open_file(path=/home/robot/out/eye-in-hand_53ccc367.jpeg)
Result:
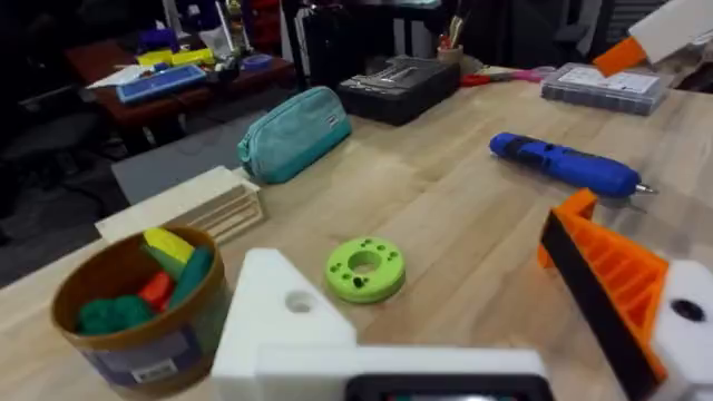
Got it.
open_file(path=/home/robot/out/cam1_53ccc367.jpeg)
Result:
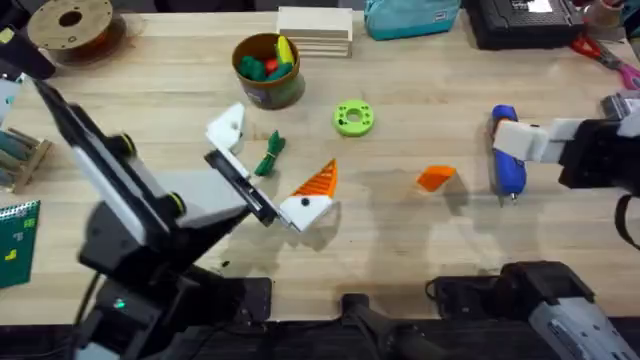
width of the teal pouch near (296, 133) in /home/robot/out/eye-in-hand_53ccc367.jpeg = 10.8 centimetres
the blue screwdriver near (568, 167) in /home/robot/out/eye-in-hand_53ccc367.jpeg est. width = 4.6 centimetres
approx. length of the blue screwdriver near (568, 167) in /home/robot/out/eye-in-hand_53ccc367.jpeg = 20.5 centimetres
